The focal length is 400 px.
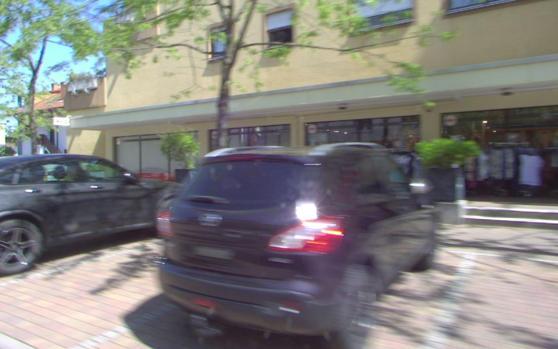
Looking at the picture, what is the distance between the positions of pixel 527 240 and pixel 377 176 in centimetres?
462

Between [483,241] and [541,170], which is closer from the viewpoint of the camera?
[483,241]

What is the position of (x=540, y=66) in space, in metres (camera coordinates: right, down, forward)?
(5.63, -2.23, 8.64)

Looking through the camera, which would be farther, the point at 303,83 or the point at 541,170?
the point at 303,83

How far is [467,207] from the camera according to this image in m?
8.85

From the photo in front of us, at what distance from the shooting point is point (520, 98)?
1061 centimetres

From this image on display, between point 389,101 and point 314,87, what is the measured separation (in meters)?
2.15

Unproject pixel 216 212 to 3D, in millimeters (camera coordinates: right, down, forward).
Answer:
(-442, 254, 2768)

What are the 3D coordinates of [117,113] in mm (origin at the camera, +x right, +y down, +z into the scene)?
(-6650, -2416, 16122)

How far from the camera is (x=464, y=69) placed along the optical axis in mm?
9356

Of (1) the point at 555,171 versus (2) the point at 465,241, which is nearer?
(2) the point at 465,241

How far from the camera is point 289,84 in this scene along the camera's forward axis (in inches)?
562

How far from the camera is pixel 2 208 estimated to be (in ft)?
17.0

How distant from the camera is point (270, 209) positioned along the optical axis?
2.73 m

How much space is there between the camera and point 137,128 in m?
18.7

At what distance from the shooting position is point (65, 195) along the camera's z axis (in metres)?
5.93

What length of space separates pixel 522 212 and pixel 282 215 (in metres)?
7.22

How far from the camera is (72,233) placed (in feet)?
19.6

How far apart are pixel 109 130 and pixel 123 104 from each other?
1.61 meters

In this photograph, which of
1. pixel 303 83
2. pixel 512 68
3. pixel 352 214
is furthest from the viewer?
pixel 303 83

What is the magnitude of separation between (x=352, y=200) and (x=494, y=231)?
575 cm

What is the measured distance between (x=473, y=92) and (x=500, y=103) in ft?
4.37

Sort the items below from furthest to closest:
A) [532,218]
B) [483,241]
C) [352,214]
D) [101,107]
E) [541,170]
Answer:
[101,107], [541,170], [532,218], [483,241], [352,214]
